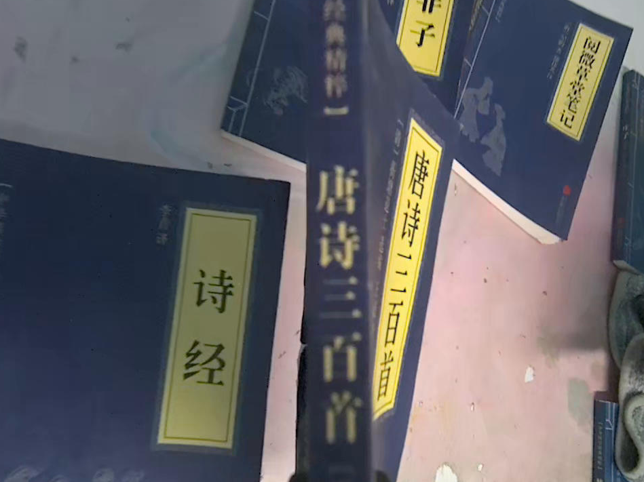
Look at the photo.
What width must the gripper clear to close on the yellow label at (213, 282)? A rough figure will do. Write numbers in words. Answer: Three centimetres.
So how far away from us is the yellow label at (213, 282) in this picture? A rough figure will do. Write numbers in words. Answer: Nineteen centimetres.
